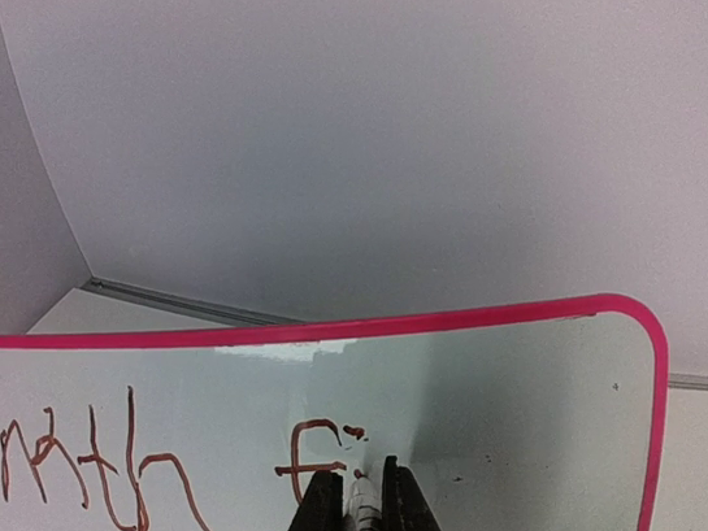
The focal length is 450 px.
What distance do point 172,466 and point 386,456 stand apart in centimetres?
8.0

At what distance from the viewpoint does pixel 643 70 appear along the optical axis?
279mm

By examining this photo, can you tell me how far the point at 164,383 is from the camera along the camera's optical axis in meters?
0.145

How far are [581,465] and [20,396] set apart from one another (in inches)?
8.89

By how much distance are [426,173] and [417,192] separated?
23mm

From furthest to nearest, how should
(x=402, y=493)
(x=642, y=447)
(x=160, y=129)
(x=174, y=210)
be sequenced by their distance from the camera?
(x=174, y=210)
(x=160, y=129)
(x=642, y=447)
(x=402, y=493)

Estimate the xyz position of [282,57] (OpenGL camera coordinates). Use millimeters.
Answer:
(-67, 193, -382)

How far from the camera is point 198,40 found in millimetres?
398

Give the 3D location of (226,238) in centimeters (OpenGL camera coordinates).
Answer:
(-16.0, 3.4, -54.8)

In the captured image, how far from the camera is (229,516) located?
144mm

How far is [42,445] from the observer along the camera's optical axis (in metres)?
0.152

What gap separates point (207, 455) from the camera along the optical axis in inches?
5.68

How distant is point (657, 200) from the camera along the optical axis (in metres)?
0.333

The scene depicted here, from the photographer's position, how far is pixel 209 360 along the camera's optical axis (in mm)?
143

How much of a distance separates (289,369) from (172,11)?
1.368 ft

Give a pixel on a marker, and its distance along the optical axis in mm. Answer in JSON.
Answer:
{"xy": [364, 522], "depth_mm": 80}

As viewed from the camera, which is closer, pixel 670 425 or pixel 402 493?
pixel 402 493

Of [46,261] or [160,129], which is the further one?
[46,261]
